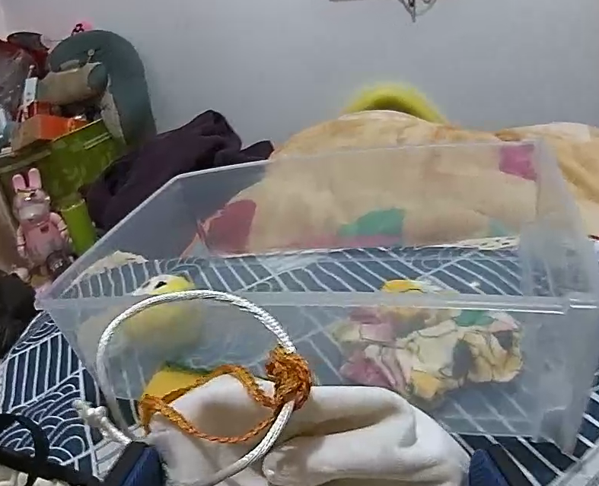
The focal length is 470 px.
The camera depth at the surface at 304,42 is 148.7 centimeters.
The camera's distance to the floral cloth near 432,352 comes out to 15.2 centimeters.
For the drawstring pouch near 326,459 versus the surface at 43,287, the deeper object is the surface at 43,287.
